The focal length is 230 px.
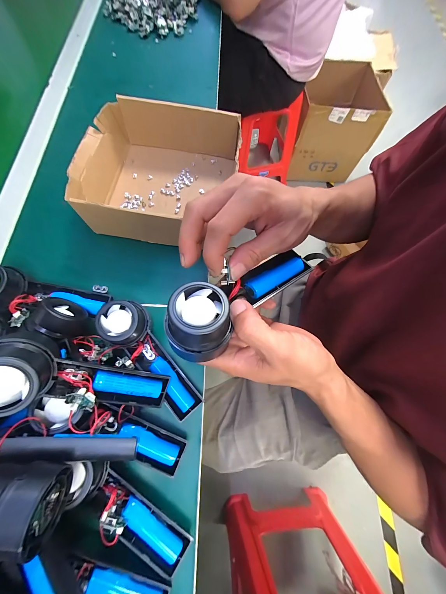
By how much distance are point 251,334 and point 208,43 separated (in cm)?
78.2

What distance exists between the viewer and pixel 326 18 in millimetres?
631

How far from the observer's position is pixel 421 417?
0.203m

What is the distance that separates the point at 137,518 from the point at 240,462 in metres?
0.270

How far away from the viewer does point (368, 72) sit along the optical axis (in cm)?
101.6

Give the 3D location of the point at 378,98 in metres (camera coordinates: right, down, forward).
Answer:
(0.766, -0.983, 1.129)

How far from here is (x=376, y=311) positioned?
24.4 cm

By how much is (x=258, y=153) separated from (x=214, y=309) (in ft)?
4.801

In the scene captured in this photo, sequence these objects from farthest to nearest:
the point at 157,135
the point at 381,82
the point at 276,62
the point at 381,82, the point at 276,62, the point at 157,135

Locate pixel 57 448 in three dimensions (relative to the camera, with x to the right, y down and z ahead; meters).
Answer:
(-0.143, 0.130, 0.197)

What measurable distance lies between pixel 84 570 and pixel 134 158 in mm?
530

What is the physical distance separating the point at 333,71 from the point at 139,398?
1.370 m

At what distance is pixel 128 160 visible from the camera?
39.2cm

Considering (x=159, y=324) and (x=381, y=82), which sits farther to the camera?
(x=381, y=82)

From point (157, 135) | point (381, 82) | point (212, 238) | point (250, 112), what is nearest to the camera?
point (212, 238)

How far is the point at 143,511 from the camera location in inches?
9.14

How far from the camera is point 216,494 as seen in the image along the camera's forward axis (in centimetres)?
86.0

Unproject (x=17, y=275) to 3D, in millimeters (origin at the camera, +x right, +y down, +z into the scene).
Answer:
(-265, -27, 295)

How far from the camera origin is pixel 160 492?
252mm

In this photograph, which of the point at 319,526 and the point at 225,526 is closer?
the point at 319,526

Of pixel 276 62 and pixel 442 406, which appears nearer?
pixel 442 406

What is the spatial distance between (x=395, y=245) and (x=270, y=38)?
0.817 meters

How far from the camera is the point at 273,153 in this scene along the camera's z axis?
52.72 inches
